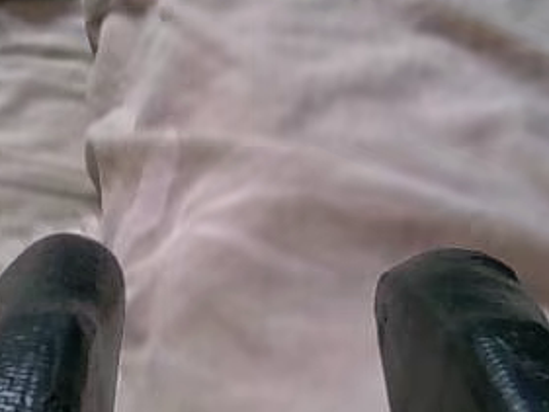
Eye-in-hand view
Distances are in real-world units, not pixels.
Quick check: how far is pixel x=315, y=81 from pixel x=434, y=258? Answer in a sentence.
=> My estimate is 22.2 centimetres.
Is it pixel x=315, y=81 or pixel x=83, y=131 that's farther from the camera? Answer in a sentence.
=> It's pixel x=83, y=131.
Verify: pixel x=477, y=53 has smaller depth from the camera than pixel x=434, y=258.
=> No.
distance from pixel x=362, y=211 to pixel x=83, y=131? Answer in a sentence.
=> It's about 19.2 centimetres.
Please verify whether the lens is less than 60 centimetres from pixel x=342, y=106.
=> Yes.
Which one is closer up, pixel x=501, y=401 or pixel x=362, y=211? Tell me briefly.
=> Pixel x=501, y=401.
How far from pixel x=342, y=106 is pixel x=501, y=401? Tell me briefly.
=> Just about 24.6 centimetres.
